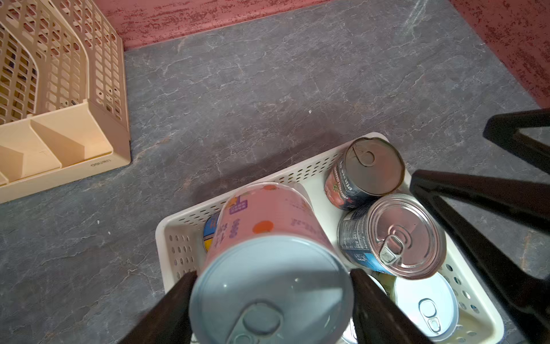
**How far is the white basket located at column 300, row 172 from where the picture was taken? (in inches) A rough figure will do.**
11 in

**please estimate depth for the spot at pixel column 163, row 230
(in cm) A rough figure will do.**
24 cm

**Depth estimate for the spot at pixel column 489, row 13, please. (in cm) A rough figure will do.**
47 cm

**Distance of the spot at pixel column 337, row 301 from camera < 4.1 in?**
Yep

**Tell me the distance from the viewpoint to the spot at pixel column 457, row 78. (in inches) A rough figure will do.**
16 in

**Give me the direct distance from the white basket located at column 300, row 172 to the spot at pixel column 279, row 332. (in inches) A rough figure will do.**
9 in

